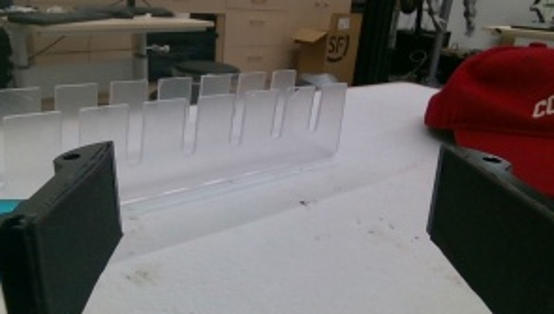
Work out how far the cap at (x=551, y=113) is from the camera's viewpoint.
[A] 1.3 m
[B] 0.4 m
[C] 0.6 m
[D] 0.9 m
[B]
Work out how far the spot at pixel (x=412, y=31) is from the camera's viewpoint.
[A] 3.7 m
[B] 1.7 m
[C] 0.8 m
[A]
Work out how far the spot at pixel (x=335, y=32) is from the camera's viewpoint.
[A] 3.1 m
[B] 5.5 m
[A]
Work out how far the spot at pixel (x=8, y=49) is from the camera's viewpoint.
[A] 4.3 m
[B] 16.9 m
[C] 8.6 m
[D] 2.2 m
[D]
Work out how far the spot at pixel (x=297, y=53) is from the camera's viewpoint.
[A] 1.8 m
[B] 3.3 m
[B]
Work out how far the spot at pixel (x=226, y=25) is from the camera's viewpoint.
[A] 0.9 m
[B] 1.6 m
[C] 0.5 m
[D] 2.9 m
[D]
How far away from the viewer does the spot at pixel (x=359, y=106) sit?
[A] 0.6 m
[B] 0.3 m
[A]
